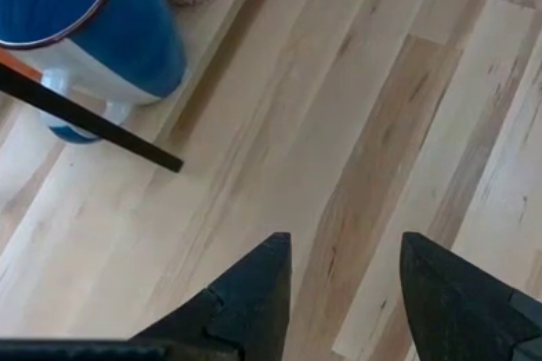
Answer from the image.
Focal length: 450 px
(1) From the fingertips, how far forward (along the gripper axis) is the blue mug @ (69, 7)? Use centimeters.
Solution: Looks like 18.4 centimeters.
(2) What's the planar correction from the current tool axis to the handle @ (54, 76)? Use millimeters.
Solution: In the gripper's own frame, pointing the fingers straight at the handle @ (54, 76) calls for a shift of 146 millimeters to the left and 25 millimeters up.
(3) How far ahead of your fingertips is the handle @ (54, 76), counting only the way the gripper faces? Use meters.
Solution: Looks like 0.140 meters.
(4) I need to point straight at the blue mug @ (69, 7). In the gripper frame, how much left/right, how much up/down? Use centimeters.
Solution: The in-plane displacement from the gripper axis to the blue mug @ (69, 7) amounts to 15.5 centimeters to the left and 5.9 centimeters up.
